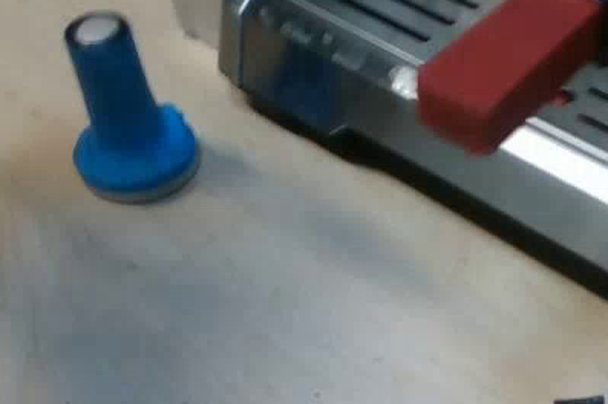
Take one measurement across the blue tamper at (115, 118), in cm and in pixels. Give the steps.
True size ≈ 7.4 cm
Edge pixels: (64, 34), (162, 196)
Size in pixels = √((162 − 64)² + (196 − 34)²) = 189 px
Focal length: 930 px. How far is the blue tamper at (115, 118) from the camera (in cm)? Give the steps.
Distance = focal length × true size / size in pixels = 930 × 7.4 / 189 = 36.4 cm
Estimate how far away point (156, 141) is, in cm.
39.5
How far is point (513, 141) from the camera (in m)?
0.343
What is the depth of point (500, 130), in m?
0.202
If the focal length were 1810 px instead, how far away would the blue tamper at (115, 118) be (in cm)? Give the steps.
Distance = focal length × true size / size in pixels = 1810 × 7.4 / 189 = 70.9 cm
